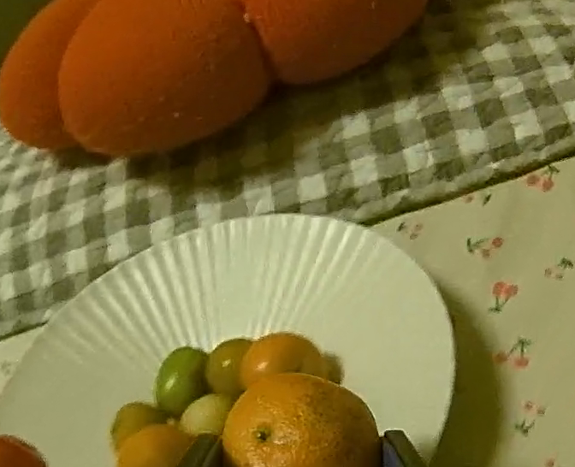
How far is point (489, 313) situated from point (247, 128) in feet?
0.626

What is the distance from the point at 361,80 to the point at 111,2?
16.1 centimetres

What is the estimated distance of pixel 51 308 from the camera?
1.270ft

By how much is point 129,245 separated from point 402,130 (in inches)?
6.79

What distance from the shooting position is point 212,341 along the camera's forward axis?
0.998 ft

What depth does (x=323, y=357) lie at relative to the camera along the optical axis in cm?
25.2

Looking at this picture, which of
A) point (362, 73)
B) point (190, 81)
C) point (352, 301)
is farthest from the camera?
point (362, 73)

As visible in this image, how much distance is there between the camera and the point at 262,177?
1.199ft

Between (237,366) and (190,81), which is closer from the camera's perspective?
(237,366)

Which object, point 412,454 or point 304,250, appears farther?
point 304,250

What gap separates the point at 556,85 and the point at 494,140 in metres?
0.052

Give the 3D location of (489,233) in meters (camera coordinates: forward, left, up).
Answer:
(0.299, -0.097, 0.001)

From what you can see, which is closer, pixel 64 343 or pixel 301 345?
pixel 301 345

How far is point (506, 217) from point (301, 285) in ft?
0.347

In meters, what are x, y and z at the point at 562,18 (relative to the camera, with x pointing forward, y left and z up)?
(0.374, -0.177, 0.144)

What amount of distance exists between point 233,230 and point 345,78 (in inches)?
5.14

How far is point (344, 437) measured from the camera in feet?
0.410

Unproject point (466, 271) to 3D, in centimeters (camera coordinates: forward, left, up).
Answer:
(29.4, -8.5, -1.7)

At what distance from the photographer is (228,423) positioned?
0.135m

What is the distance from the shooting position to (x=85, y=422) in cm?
28.1

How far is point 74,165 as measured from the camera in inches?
16.86

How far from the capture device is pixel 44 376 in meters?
0.293

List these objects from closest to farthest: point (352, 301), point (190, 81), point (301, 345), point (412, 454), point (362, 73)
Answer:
1. point (412, 454)
2. point (301, 345)
3. point (352, 301)
4. point (190, 81)
5. point (362, 73)
